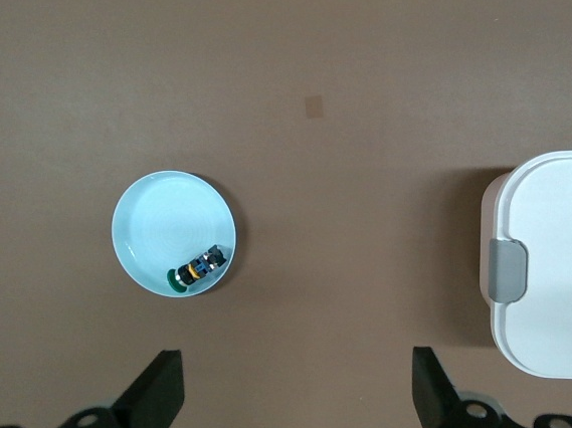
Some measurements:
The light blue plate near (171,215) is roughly 18.5cm across.
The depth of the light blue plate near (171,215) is 57.0cm.
